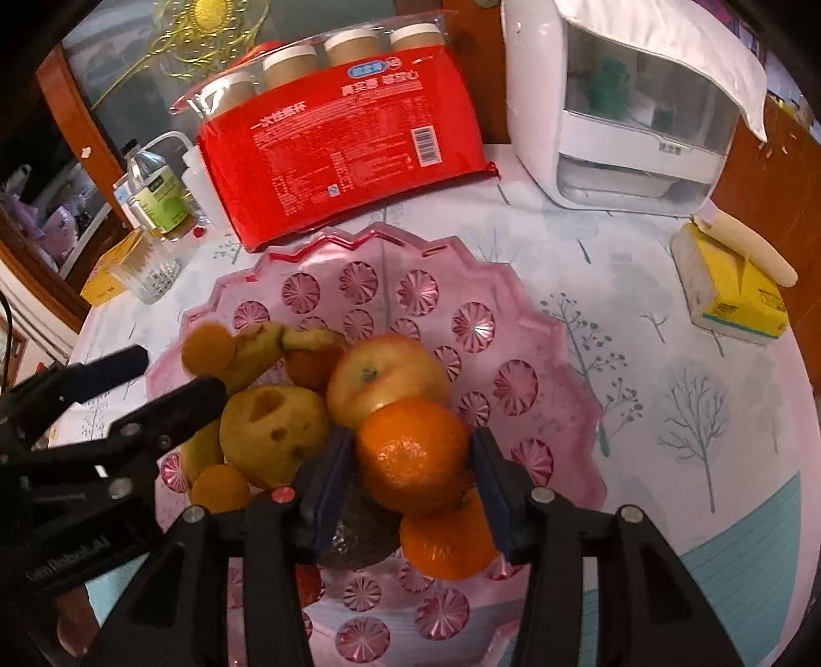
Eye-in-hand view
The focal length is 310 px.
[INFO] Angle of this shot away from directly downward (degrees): 32°
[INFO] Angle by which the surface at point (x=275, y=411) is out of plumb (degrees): 62°
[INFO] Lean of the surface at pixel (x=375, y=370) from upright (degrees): 74°
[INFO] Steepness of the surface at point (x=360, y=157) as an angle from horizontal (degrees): 69°
